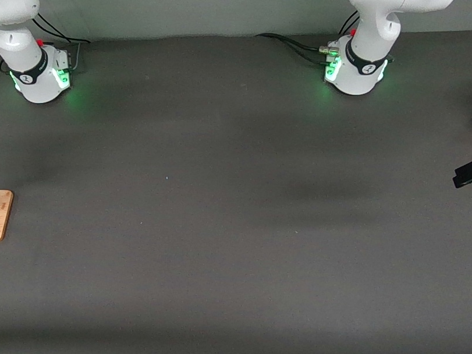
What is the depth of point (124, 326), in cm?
100.7
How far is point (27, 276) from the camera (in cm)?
105.8
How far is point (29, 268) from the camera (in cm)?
106.7
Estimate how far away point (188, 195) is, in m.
1.13
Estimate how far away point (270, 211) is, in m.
1.10
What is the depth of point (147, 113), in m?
1.23
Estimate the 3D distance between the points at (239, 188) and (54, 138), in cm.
61.1
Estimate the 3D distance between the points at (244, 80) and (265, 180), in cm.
36.2
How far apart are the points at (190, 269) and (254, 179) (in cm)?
33.4
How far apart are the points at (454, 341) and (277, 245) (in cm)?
49.3
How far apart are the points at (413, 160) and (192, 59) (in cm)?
77.1
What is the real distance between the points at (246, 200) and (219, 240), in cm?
14.6
